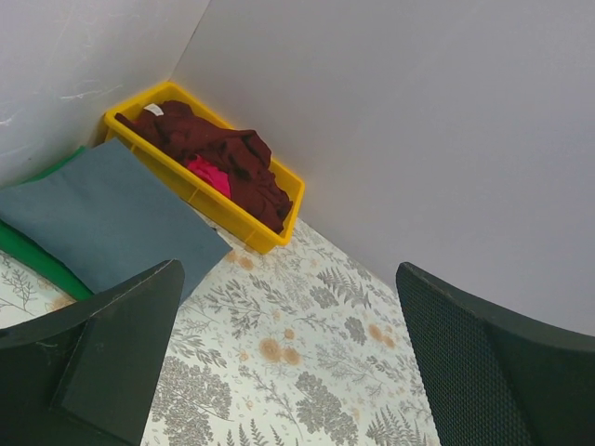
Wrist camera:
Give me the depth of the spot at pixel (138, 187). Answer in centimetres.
Depth: 52.5 cm.
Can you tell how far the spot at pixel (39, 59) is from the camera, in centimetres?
The depth is 34.3 cm.
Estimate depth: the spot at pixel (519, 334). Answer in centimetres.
Roughly 7.6 cm from the viewpoint.
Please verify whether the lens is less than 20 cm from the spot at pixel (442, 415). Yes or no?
yes
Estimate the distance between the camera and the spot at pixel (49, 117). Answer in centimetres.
42.6 cm, roughly.
